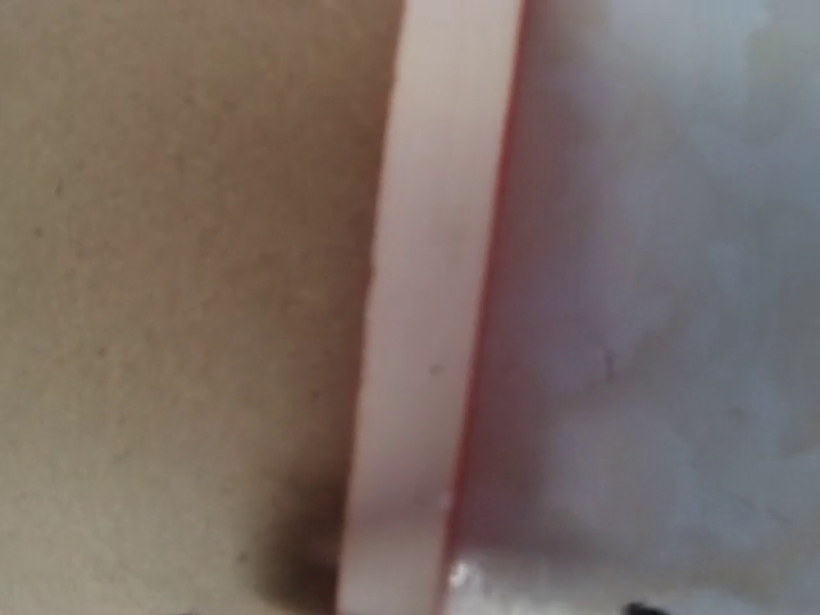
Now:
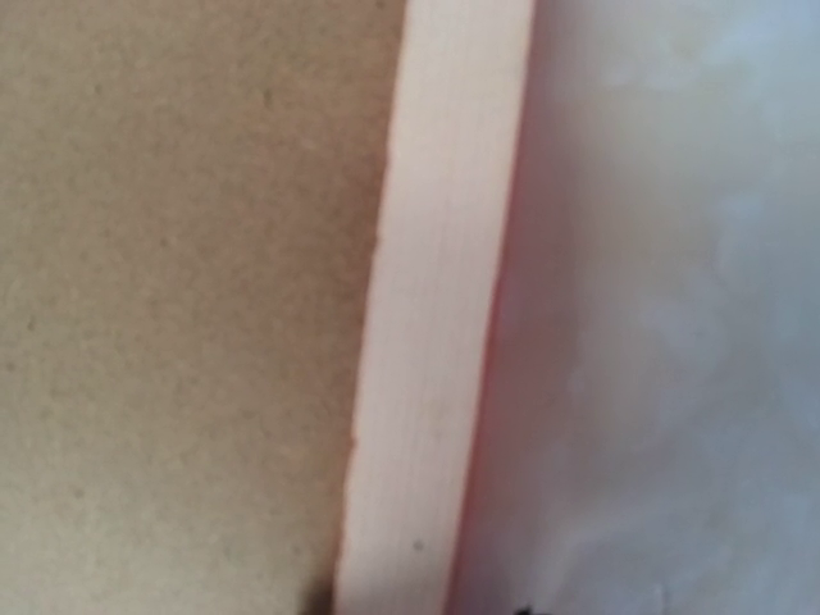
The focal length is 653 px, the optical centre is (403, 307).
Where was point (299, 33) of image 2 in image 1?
out of view
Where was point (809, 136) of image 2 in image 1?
out of view
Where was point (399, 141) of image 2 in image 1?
out of view
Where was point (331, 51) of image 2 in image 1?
out of view
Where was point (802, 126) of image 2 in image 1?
out of view
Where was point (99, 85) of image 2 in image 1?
out of view
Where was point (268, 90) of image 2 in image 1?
out of view
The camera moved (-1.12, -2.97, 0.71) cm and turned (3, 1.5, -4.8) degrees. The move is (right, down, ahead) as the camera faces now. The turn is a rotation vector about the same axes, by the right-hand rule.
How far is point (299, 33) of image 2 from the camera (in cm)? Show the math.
Same point in image 1: out of view, so can't triangulate
Estimated depth ≈ 9.5 cm
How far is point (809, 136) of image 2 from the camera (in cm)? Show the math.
Same point in image 1: out of view, so can't triangulate
Estimated depth ≈ 8.7 cm
